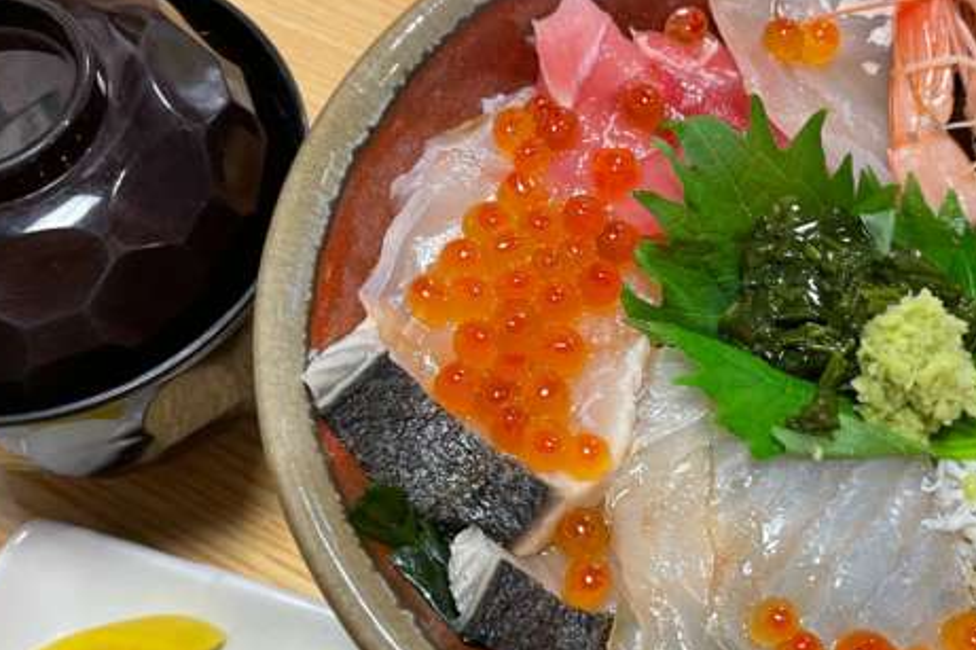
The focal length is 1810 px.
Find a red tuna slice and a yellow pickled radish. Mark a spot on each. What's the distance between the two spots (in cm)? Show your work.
Red tuna slice: at (600, 87), depth ~ 34.1 cm
Yellow pickled radish: at (121, 640), depth ~ 34.7 cm
Offset in the image plane ~ 14.0 cm
Depth offset = 34.7 - 34.1 = 0.6 cm
Distance = sqrt(offset in the image plane**2 + depth offset**2) = sqrt(14.0**2 + 0.6**2) = 14.0 cm
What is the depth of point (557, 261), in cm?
32.8
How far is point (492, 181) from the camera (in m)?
0.338
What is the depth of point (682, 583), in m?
0.310
